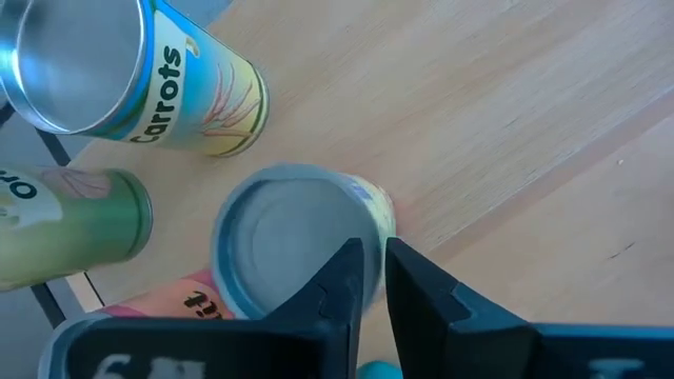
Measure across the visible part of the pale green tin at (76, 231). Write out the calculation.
Real span ~ 6.1 cm
Opposite edges: (76, 170), (76, 273)
Span in the image = 273 - 170 = 103 px
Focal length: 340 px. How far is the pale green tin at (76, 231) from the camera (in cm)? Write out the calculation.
Distance from the camera = focal length * real span / span in the image = 340 * 6.1 / 103 = 20.1 cm
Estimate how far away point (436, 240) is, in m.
0.191
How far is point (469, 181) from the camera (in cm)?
18.6
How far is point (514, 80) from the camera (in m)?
0.179
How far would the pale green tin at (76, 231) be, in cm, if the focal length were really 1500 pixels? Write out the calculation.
Distance from the camera = focal length * real span / span in the image = 1500 * 6.1 / 103 = 88.8 cm
